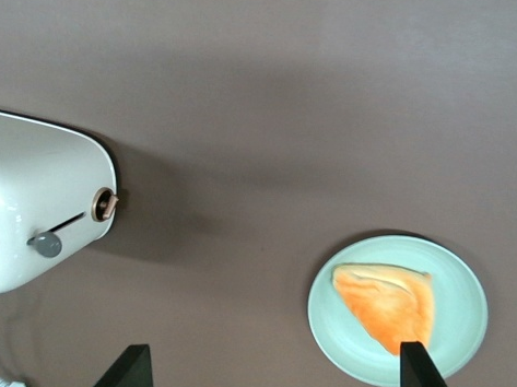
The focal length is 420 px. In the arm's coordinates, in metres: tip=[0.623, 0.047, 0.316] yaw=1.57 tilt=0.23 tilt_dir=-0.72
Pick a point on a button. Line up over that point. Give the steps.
Button: pixel (45, 246)
Going straight down, the gripper lands at: (343, 156)
Gap right in the picture: about -0.248 m
Gap up in the picture: about -0.051 m
Picture right, in the arm's axes = (cos(yaw), sin(yaw)) = (cos(1.57), sin(1.57)) = (0.001, 1.000)
Picture up, in the arm's axes = (-sin(yaw), cos(yaw)) = (-1.000, 0.001)
Move = gap right * picture right + gap up * picture up = -0.248 * (0.001, 1.000) + (-0.051) * (-1.000, 0.001) = (0.051, -0.248) m
Target = tip + move = (0.623, 0.047) + (0.051, -0.248) = (0.674, -0.201) m
Length of the move = sqrt(0.051^2 + (-0.248)^2) = 0.253 m
Lined up before the move (within 0.02 m)? 0.253 >= 0.02, so no
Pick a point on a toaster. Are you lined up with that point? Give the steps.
Toaster: pixel (18, 198)
Going straight down, the gripper lands at: (343, 156)
Gap right in the picture: about -0.266 m
Gap up in the picture: about -0.008 m
Picture right, in the arm's axes = (cos(yaw), sin(yaw)) = (cos(1.57), sin(1.57)) = (0.001, 1.000)
Picture up, in the arm's axes = (-sin(yaw), cos(yaw)) = (-1.000, 0.001)
Move = gap right * picture right + gap up * picture up = -0.266 * (0.001, 1.000) + (-0.008) * (-1.000, 0.001) = (0.008, -0.266) m
Target = tip + move = (0.623, 0.047) + (0.008, -0.266) = (0.631, -0.219) m
Length of the move = sqrt(0.008^2 + (-0.266)^2) = 0.266 m
Lined up (within 0.02 m)? 0.266 >= 0.02, so no
